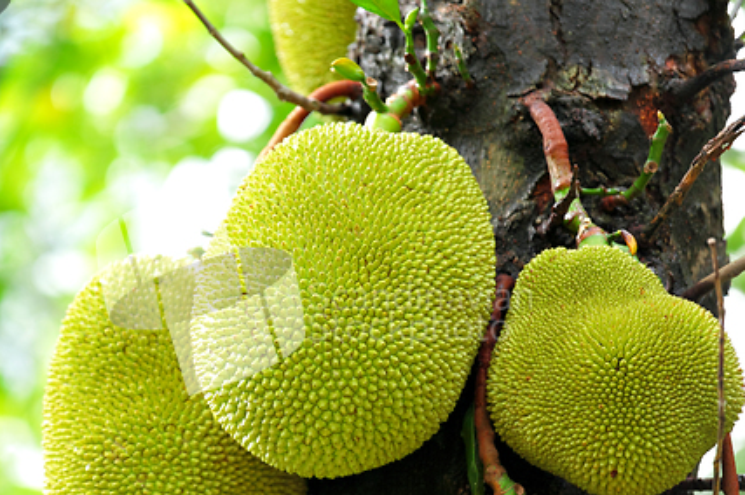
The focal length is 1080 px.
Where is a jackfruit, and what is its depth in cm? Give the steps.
Location: (358, 298)
Edge pixels: (323, 476), (393, 135)
Span in the image = √((393 − 323)² + (476 − 135)²) = 348 px
Actual span ≈ 34.5 cm
Distance = focal length × actual span / span in the image = 1080 × 34.5 / 348 = 107.1 cm
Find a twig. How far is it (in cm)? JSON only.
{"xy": [719, 398], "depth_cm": 89.2}
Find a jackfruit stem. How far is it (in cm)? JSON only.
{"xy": [485, 431], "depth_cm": 110.4}
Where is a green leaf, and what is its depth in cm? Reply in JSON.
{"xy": [473, 464], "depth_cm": 111.3}
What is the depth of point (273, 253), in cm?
109.8
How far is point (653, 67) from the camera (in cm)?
127.5
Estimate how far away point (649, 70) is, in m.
1.271
